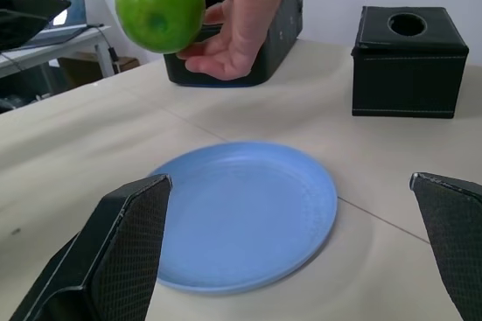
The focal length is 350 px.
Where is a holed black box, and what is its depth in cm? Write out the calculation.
Position in the image: (409, 61)
Edges: (353, 60), (465, 63)
Size in pixels = √((465 - 353)² + (63 - 60)²) = 112 px
True size ≈ 11.7 cm
Depth = focal length · true size / size in pixels = 350 · 11.7 / 112 = 36.6 cm
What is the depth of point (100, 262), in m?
0.06
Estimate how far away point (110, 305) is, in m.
0.06
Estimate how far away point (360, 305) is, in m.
0.23
